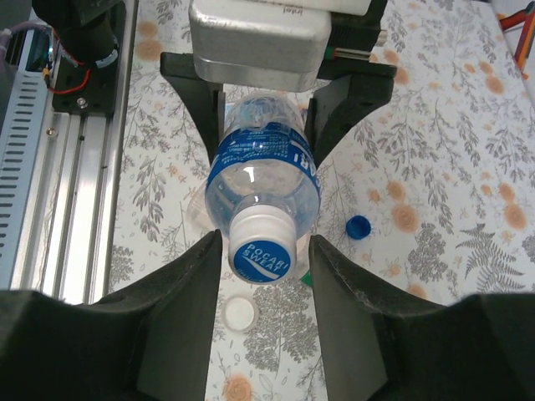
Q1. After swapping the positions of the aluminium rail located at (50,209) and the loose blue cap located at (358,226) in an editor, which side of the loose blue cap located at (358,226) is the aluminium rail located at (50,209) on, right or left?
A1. Right.

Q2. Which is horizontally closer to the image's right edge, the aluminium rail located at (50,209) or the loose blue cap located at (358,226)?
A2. The loose blue cap.

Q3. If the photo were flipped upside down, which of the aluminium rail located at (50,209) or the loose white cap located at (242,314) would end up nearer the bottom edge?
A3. The aluminium rail.

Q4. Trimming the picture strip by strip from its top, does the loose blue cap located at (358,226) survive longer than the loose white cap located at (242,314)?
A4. No.

